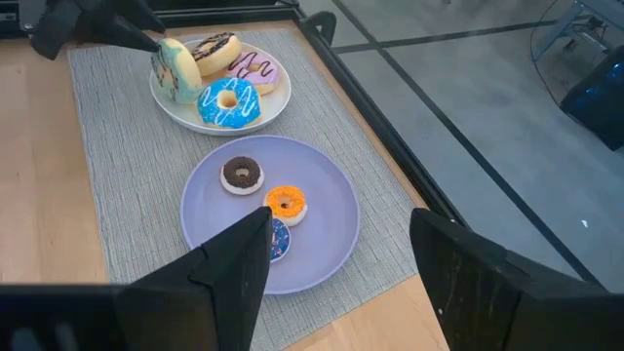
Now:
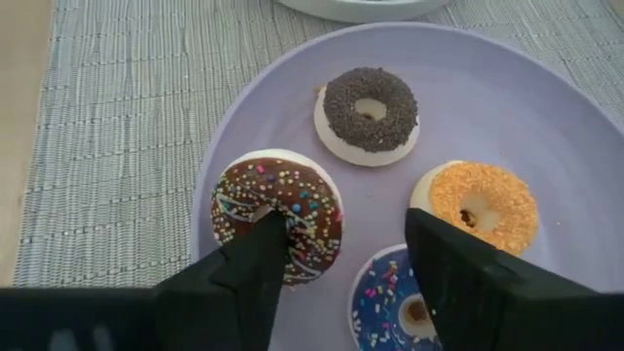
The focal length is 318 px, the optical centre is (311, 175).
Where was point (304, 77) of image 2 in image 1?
[213, 164]
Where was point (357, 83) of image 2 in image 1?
[235, 163]
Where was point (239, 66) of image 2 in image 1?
[183, 163]
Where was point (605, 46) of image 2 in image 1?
[347, 128]
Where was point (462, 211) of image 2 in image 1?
[282, 203]
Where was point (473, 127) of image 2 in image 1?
[288, 172]
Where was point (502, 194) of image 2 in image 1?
[292, 194]
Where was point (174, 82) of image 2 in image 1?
[154, 175]
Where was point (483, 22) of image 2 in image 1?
[292, 125]
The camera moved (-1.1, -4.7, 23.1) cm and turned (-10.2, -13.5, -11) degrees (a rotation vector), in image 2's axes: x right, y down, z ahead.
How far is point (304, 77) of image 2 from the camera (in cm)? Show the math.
In image 1: (213, 164)
Lens distortion: small
With the camera's turn undone = (213, 164) rotated by (10.2, 13.5, 11) degrees = (298, 97)
Shift in y = 97 − 77 = 20 px
Pixels from centre = 97 − 175 = -78 px
Depth = (focal length × move down − pixels from centre × move ahead) ÷ shift = (318 × (-4.7) − (-78) × 23.1) ÷ 20 = (-1494.6 − (-1801.8)) ÷ 20 = 307.2 ÷ 20 = 15.4 cm
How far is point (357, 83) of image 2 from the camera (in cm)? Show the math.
In image 1: (235, 163)
Lens distortion: small
With the camera's turn undone = (235, 163) rotated by (10.2, 13.5, 11) degrees = (319, 99)
Shift in x = 319 − 357 = -38 px
Pixels from centre = 319 − 311 = 8 px
Depth = (focal length × move right − pixels from centre × move ahead) ÷ shift = (318 × (-1.1) − 8 × 23.1) ÷ (-38) = (-349.8 − 184.8) ÷ (-38) = -534.6 ÷ (-38) = 14.1 cm
